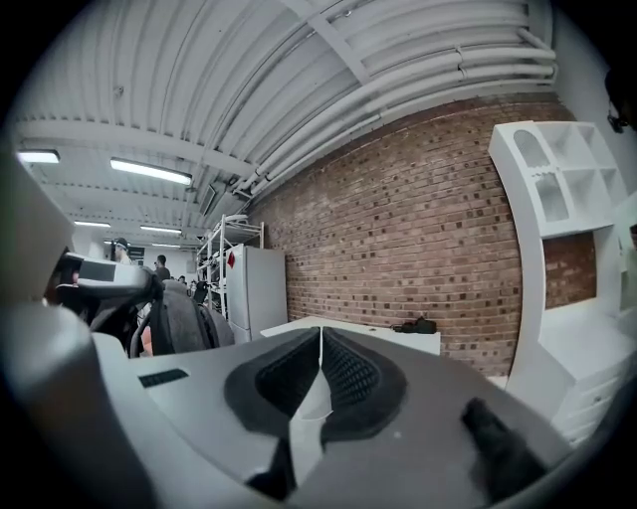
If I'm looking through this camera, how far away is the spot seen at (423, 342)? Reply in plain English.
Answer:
0.719 meters, roughly.
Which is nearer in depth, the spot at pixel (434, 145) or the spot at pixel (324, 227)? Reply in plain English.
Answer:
The spot at pixel (434, 145), I think.
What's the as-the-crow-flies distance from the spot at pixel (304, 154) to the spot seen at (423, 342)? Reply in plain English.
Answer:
Approximately 1.982 meters.
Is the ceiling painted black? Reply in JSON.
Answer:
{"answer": false}
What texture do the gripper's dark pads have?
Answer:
Ridged, grid-like texture
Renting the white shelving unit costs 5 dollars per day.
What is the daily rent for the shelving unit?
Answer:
The shelving unit rents for 5 dollars per day.
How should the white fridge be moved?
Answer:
Keep it upright
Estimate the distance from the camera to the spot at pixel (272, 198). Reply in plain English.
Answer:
It's about 2.239 meters away.
